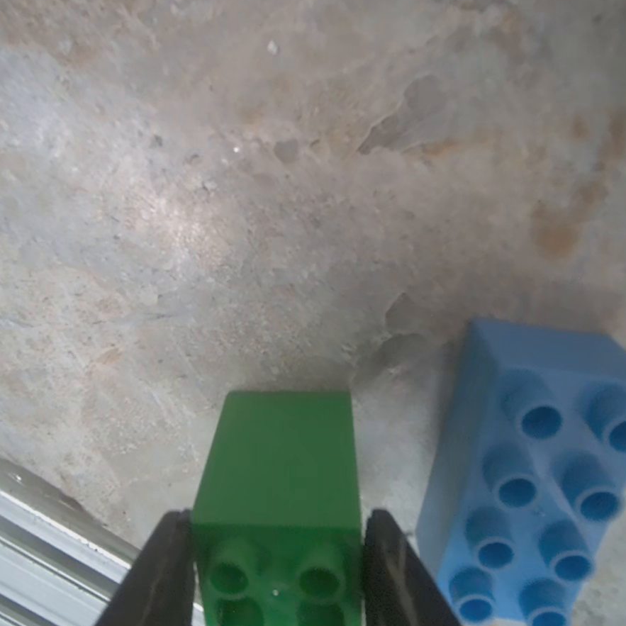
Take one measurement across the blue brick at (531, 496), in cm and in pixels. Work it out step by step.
Physical span ≈ 6.3 cm
Edge pixels: (500, 616), (574, 332)
Span in pixels = √((574 - 500)² + (616 - 332)²) = 293 px
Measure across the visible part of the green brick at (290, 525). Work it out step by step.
Physical span ≈ 3.0 cm
Edge pixels: (192, 525), (361, 525)
Span in pixels = 361 - 192 = 169 px
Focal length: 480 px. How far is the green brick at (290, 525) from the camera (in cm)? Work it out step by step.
Distance = focal length × physical span / span in pixels = 480 × 3.0 / 169 = 8.5 cm
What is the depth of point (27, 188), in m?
0.110
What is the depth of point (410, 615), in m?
0.068
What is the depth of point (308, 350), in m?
0.116
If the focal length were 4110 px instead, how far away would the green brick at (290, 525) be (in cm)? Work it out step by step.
Distance = focal length × physical span / span in pixels = 4110 × 3.0 / 169 = 73.0 cm
